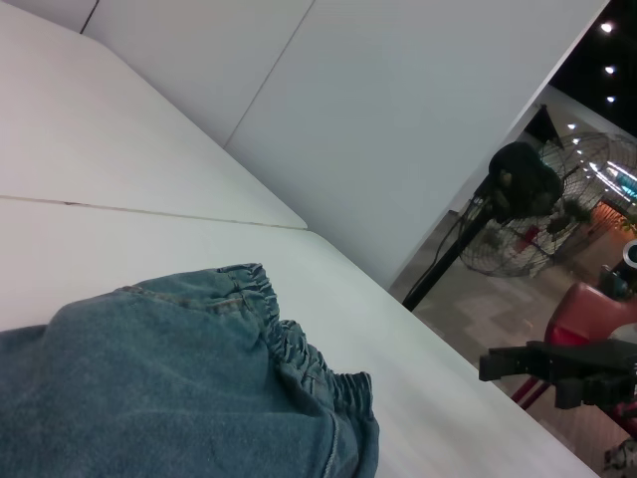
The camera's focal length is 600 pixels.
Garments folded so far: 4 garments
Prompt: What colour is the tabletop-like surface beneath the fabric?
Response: The surface beneath the fabric is white.

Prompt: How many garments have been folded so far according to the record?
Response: 4 garments.

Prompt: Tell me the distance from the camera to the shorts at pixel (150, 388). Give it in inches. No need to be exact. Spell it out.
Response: Thirteen inches

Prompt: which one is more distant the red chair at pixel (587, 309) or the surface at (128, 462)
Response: The red chair at pixel (587, 309)

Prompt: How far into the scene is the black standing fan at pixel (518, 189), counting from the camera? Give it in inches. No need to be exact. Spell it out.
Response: Fifty-six inches

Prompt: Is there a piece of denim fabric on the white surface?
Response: Yes, a piece of blue denim fabric is on the white surface.

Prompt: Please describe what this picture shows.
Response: The picture shows a blue denim garment with a gathered edge lying on a white surface beside a pale panel, with an indoor space in the background and dark gripper parts at the right edge.

